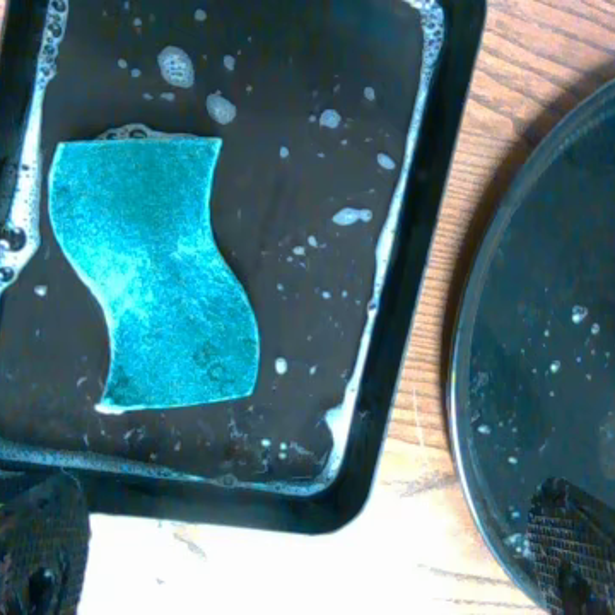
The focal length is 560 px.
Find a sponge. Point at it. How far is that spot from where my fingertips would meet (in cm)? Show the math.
Where the fingertips would meet: at (304, 505), depth ≈ 9.5 cm
Sponge: at (128, 187), depth ≈ 24.6 cm
Forward = object depth − fingertip depth = 24.6 − 9.5 = 15.1 cm
Right of the fingertips ≈ -8.0 cm
Down from the fingertips ≈ -8.8 cm
Total distance = √(forward² + right² + down²) = √(15.1² + (-8.0)² + (-8.8)²) = 19.2 cm
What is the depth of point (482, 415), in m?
0.307
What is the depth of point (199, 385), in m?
0.265
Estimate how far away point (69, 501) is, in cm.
8.9
